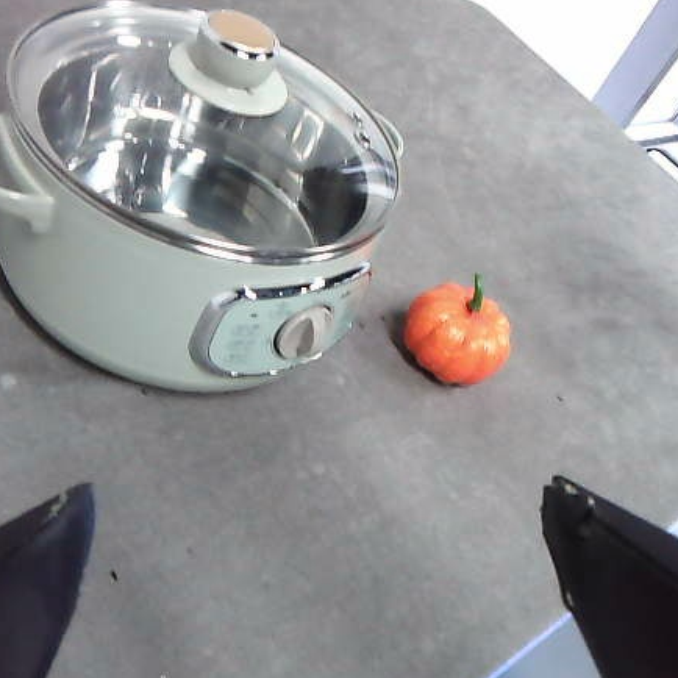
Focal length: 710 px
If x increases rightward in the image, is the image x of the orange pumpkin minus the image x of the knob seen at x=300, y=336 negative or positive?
Positive

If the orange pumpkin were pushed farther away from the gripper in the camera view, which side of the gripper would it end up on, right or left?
Right

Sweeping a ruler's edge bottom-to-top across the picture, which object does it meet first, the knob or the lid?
The knob

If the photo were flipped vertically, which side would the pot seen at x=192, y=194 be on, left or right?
Left

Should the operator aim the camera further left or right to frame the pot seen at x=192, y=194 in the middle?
Left

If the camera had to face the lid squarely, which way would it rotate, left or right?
Left

